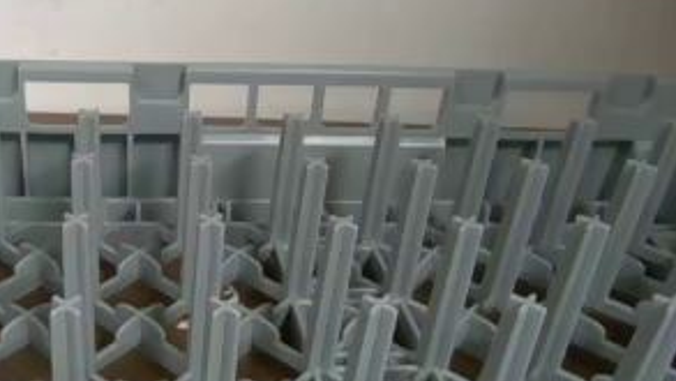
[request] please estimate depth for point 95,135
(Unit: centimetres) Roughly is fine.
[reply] 42 centimeters.
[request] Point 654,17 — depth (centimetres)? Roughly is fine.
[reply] 68 centimeters.
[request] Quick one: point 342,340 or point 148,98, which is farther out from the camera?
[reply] Point 148,98.
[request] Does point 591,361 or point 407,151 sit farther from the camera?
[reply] Point 407,151.
